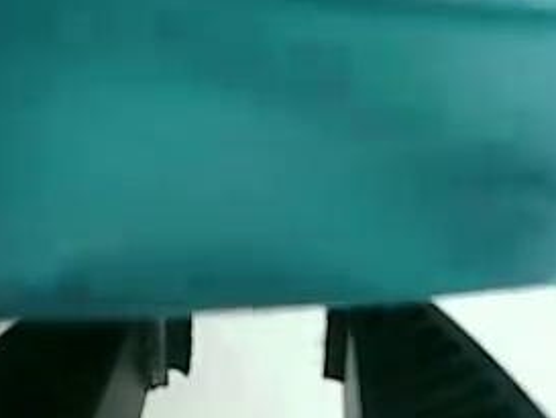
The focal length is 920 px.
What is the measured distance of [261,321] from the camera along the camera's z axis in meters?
0.146

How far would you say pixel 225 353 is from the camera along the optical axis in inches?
5.92

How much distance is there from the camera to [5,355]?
4.25 inches

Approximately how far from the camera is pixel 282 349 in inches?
5.90

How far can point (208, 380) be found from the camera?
0.507ft

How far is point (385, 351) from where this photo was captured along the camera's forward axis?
109 mm

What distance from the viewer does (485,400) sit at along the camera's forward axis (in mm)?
100

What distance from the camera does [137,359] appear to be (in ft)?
0.388

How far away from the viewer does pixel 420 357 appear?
0.355ft
